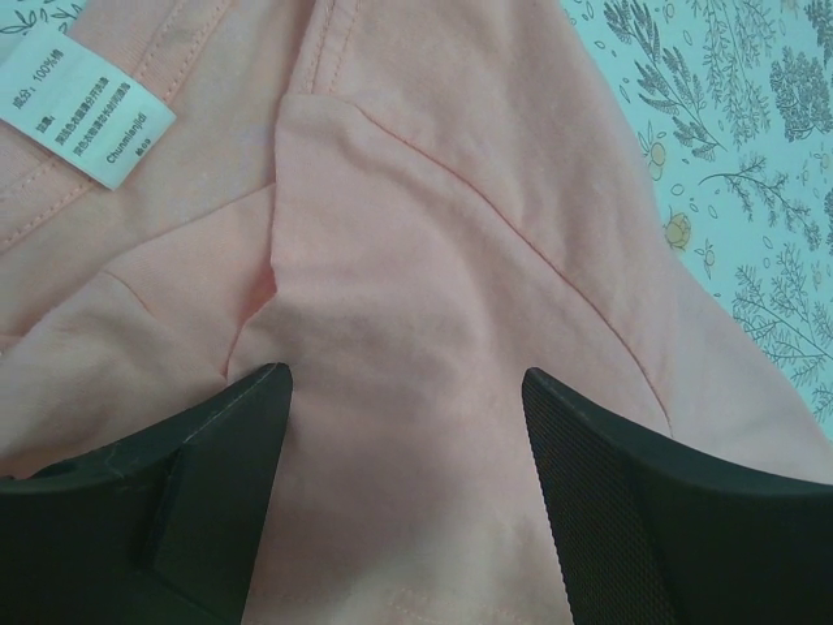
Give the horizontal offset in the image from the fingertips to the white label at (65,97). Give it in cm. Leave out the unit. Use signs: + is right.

-8

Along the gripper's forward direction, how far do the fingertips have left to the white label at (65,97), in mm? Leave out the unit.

33

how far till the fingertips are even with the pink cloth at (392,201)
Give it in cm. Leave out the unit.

5

